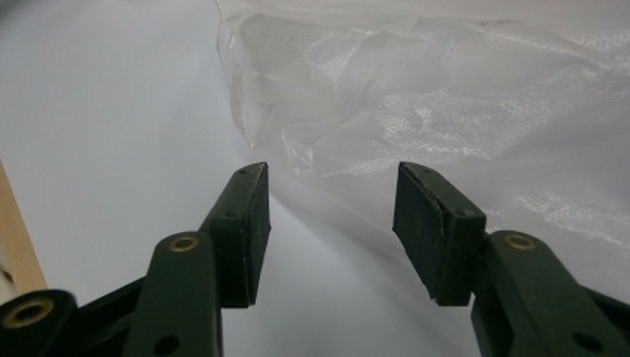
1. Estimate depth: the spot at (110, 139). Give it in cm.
21.0
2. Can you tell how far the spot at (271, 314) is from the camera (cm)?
13.4
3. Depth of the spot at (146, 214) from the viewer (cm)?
17.4
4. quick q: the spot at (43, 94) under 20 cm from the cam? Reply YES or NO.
NO
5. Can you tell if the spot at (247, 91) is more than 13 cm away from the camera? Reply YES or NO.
YES
